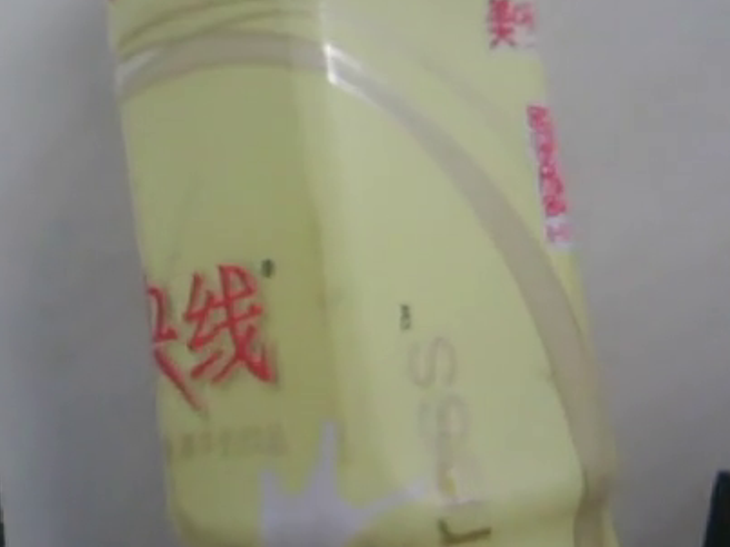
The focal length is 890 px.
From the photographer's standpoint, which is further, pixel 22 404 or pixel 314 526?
pixel 22 404

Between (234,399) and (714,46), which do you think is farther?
(714,46)

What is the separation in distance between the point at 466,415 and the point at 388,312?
1.5 cm

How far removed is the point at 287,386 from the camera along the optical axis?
0.105 meters

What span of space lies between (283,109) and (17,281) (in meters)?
0.095

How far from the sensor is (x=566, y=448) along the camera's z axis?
10.9cm

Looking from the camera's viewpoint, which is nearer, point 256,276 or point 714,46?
point 256,276

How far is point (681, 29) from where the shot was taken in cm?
16.0

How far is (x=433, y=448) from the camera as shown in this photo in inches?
4.00

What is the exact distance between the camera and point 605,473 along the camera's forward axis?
0.382 feet

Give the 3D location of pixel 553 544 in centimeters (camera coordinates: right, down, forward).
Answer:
(2.3, 3.2, 10.7)

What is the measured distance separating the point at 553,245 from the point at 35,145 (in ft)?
0.371

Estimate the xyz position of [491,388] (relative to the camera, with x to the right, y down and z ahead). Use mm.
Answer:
(15, 14, 105)

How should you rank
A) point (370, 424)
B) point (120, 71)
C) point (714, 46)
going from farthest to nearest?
1. point (714, 46)
2. point (120, 71)
3. point (370, 424)

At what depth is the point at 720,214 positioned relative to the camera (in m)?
0.156

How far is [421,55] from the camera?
0.351 ft

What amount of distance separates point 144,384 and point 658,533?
97 mm

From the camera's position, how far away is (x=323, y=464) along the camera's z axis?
0.336 feet

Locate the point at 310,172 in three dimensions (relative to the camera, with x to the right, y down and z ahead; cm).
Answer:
(-0.6, -1.2, 10.4)

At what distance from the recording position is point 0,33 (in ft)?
0.597

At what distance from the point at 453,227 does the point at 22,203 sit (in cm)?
10.7

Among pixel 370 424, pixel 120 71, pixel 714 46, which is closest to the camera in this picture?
pixel 370 424

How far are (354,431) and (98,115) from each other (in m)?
0.104
